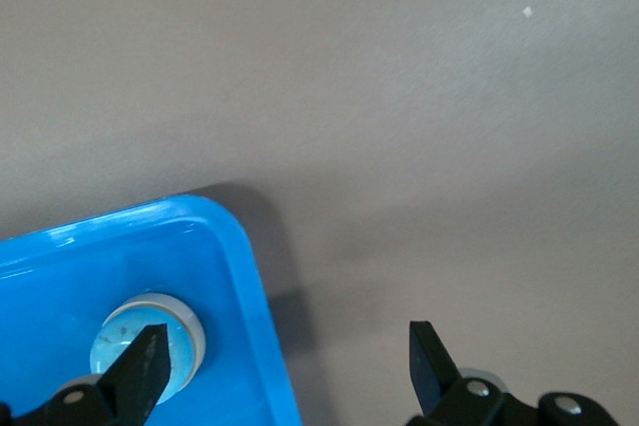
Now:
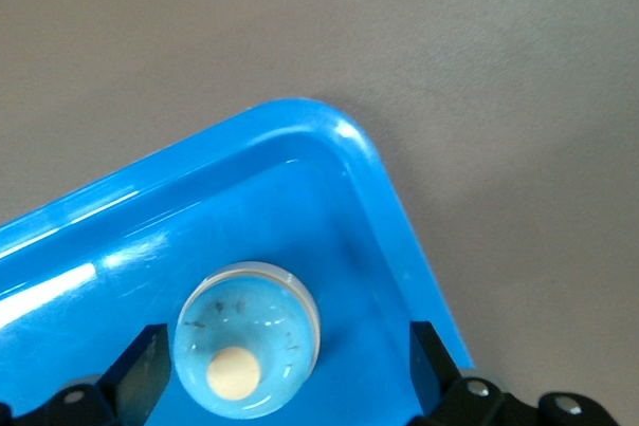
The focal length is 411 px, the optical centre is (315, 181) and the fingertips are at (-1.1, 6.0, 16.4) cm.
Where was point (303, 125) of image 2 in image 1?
[199, 217]
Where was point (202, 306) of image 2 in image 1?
[113, 327]
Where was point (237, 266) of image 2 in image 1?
[146, 298]
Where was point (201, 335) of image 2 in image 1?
[107, 349]
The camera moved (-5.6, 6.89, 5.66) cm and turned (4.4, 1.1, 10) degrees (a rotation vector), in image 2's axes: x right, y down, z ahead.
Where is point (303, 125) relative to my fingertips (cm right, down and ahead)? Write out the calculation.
Same point in image 1: (199, 217)
Lens distortion: small
With the camera's turn undone = (199, 217) rotated by (-4.4, -1.1, -10) degrees = (200, 270)
Parallax in y = 270 - 125 = 145 px
Pixels from centre = 270 - 181 = 89 px
Depth = (focal length × move down - pixels from centre × move ahead) / parallax = (411 × 6.89 - 89 × 5.66) / 145 = (2831.79 - 503.74) / 145 = 2328.05 / 145 = 16.1 cm
Right of the camera = (x - centre x) × depth / focal length = (303 - 315) × 16.1 / 411 = -0.5 cm
Down from the camera = (y - centre y) × depth / focal length = (125 - 181) × 16.1 / 411 = -2.2 cm
From the fingertips = (right, down, depth) - fingertips = (-0.5, -2.2, 16.1) - (-1.1, 6.0, 16.4) = (0.6, -8.2, -0.3) cm
Would closing now pinch that exact spot? no
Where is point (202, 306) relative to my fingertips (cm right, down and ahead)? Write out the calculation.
Same point in image 1: (113, 327)
Lens distortion: small
With the camera's turn undone = (113, 327) rotated by (-4.4, -1.1, -10) degrees = (129, 401)
Parallax in y = 401 - 306 = 95 px
Pixels from centre = 401 - 181 = 220 px
Depth = (focal length × move down - pixels from centre × move ahead) / parallax = (411 × 6.89 - 220 × 5.66) / 95 = (2831.79 - 1245.2) / 95 = 1586.59 / 95 = 16.7 cm
Right of the camera = (x - centre x) × depth / focal length = (202 - 315) × 16.7 / 411 = -4.6 cm
Down from the camera = (y - centre y) × depth / focal length = (306 - 181) × 16.7 / 411 = 5.1 cm
From the fingertips = (right, down, depth) - fingertips = (-4.6, 5.1, 16.7) - (-1.1, 6.0, 16.4) = (-3.5, -0.9, 0.3) cm
Would closing now pinch that exact spot? maybe
